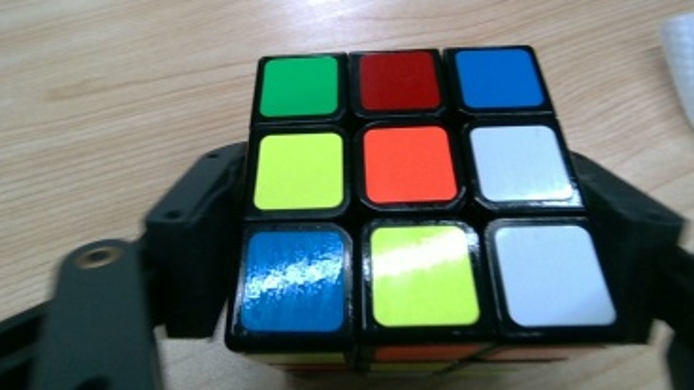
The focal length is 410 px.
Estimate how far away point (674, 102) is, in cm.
14.5
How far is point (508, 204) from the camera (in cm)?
6.3
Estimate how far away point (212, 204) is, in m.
0.070
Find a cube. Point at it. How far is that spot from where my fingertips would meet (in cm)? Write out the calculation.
Where the fingertips would meet: at (383, 171), depth ≈ 11.2 cm
Cube: at (410, 193), depth ≈ 6.5 cm
Ahead = object depth - fingertip depth = 6.5 - 11.2 = -4.7 cm
Right of the fingertips ≈ 0.0 cm
Down from the fingertips ≈ 0.3 cm
Distance = √(ahead² + right² + down²) = √((-4.7)² + 0.0² + 0.3²) = 4.7 cm
